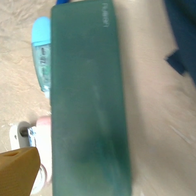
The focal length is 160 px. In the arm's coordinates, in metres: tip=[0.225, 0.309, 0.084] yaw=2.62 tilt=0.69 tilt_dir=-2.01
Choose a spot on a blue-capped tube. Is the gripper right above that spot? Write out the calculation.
Blue-capped tube: pixel (42, 61)
Spot straight below the gripper: (123, 147)
Error right in the picture ≈ -0.086 m
Error up in the picture ≈ 0.085 m
Picture right, in the arm's axes = (cos(yaw), sin(yaw)) = (cos(2.62), sin(2.62)) = (-0.867, 0.498)
Picture up, in the arm's axes = (-sin(yaw), cos(yaw)) = (-0.498, -0.867)
Move = error right × picture right + error up × picture up = -0.086 × (-0.867, 0.498) + 0.085 × (-0.498, -0.867) = (0.032, -0.117) m
Goal = tip + move = (0.225, 0.309) + (0.032, -0.117) = (0.257, 0.192) m
Distance to move = √(0.032² + (-0.117)²) = 0.121 m
Lined up (within 0.02 m)? 0.121 ≥ 0.02, so no
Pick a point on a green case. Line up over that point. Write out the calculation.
Green case: pixel (91, 98)
Spot straight below the gripper: (123, 147)
Error right in the picture ≈ -0.030 m
Error up in the picture ≈ 0.044 m
Picture right, in the arm's axes = (cos(yaw), sin(yaw)) = (cos(2.62), sin(2.62)) = (-0.867, 0.498)
Picture up, in the arm's axes = (-sin(yaw), cos(yaw)) = (-0.498, -0.867)
Move = error right × picture right + error up × picture up = -0.030 × (-0.867, 0.498) + 0.044 × (-0.498, -0.867) = (0.004, -0.053) m
Goal = tip + move = (0.225, 0.309) + (0.004, -0.053) = (0.229, 0.256) m
Distance to move = √(0.004² + (-0.053)²) = 0.053 m
Lined up already (within 0.02 m)? 0.053 ≥ 0.02, so no
